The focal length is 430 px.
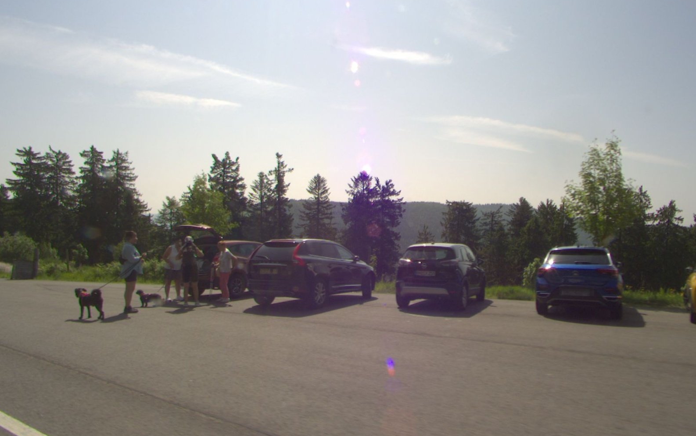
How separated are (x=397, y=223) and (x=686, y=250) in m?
48.1

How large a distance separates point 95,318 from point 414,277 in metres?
6.84

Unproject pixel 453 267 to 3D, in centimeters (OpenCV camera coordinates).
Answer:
(246, 110, 991)

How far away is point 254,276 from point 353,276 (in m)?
2.90

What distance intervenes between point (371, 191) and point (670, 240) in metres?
50.1

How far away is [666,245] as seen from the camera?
7067cm

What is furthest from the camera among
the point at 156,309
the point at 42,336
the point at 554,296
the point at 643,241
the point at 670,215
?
the point at 643,241

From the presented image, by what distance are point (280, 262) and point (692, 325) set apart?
28.6 feet

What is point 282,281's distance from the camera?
10006mm

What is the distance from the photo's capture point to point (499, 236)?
6982cm

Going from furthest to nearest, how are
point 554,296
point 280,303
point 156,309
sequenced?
point 280,303, point 156,309, point 554,296

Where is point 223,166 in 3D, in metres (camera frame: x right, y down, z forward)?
(-23.09, -9.02, 81.95)

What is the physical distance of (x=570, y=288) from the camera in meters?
8.88

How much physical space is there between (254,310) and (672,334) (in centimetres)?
841

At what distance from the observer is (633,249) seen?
72016mm

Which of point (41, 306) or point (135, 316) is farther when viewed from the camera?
point (41, 306)

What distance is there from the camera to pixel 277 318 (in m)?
8.92

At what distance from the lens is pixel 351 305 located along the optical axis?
11.2 m

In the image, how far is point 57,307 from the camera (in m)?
10.7

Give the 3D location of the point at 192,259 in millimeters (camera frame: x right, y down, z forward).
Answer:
(-3771, 973, 10690)

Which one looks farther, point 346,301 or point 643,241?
point 643,241

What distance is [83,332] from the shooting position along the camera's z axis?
7461 mm

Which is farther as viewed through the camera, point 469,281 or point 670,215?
point 670,215
